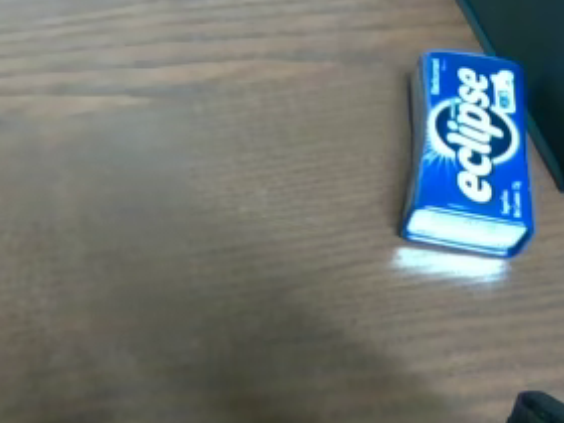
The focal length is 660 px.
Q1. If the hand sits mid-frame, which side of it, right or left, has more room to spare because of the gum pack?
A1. left

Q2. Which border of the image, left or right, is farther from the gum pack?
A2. left

